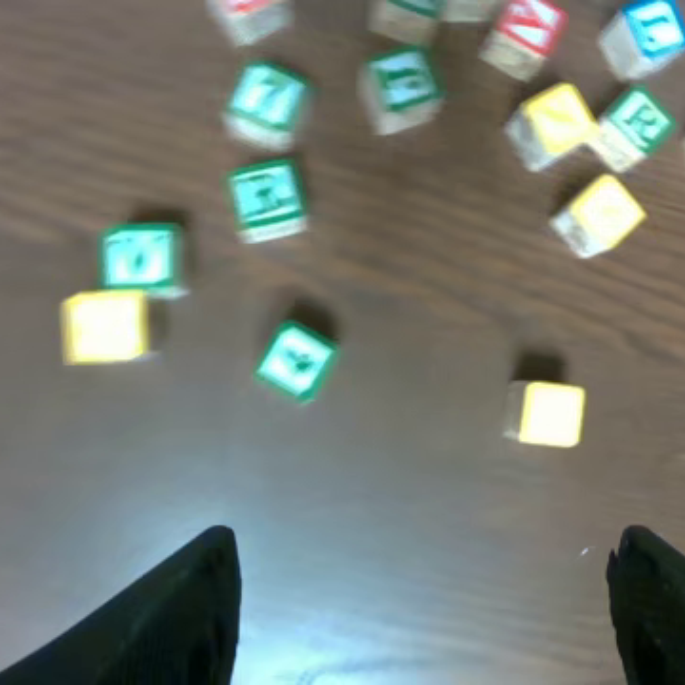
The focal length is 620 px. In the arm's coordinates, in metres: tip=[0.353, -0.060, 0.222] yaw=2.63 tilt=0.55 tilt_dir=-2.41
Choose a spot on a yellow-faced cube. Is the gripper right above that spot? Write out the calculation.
Yellow-faced cube: pixel (105, 322)
Going straight down, the gripper lands at: (332, 435)
Offset right in the image ≈ -0.105 m
Offset up in the image ≈ 0.054 m
Image right, in the arm's axes = (cos(yaw), sin(yaw)) = (cos(2.63), sin(2.63)) = (-0.872, 0.490)
Image up, in the arm's axes = (-sin(yaw), cos(yaw)) = (-0.490, -0.872)
Move = offset right × image right + offset up × image up = -0.105 × (-0.872, 0.490) + 0.054 × (-0.490, -0.872) = (0.065, -0.099) m
Goal = tip + move = (0.353, -0.060) + (0.065, -0.099) = (0.418, -0.159) m
Distance to move = √(0.065² + (-0.099)²) = 0.118 m
Lined up (within 0.02 m)? 0.118 ≥ 0.02, so no
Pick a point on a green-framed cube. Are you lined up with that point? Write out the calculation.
Green-framed cube: pixel (299, 358)
Going straight down, the gripper lands at: (332, 435)
Offset right in the image ≈ -0.017 m
Offset up in the image ≈ 0.039 m
Image right, in the arm's axes = (cos(yaw), sin(yaw)) = (cos(2.63), sin(2.63)) = (-0.872, 0.490)
Image up, in the arm's axes = (-sin(yaw), cos(yaw)) = (-0.490, -0.872)
Move = offset right × image right + offset up × image up = -0.017 × (-0.872, 0.490) + 0.039 × (-0.490, -0.872) = (-0.004, -0.042) m
Goal = tip + move = (0.353, -0.060) + (-0.004, -0.042) = (0.349, -0.102) m
Distance to move = √((-0.004)² + (-0.042)²) = 0.042 m
Lined up (within 0.02 m)? 0.042 ≥ 0.02, so no
